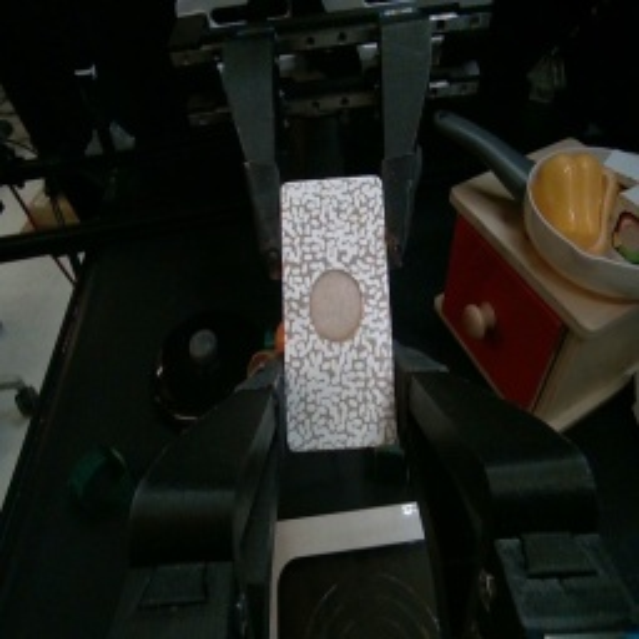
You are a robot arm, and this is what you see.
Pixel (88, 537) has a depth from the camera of 0.299 meters.
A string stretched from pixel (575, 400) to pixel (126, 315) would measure 0.457 meters.
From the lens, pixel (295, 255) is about 0.133 meters away.
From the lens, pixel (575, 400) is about 0.320 meters away.
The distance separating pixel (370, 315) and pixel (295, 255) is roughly 0.029 meters.
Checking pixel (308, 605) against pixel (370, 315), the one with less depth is pixel (370, 315).
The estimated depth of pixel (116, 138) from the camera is 0.697 meters.
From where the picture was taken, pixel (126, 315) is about 0.451 meters away.
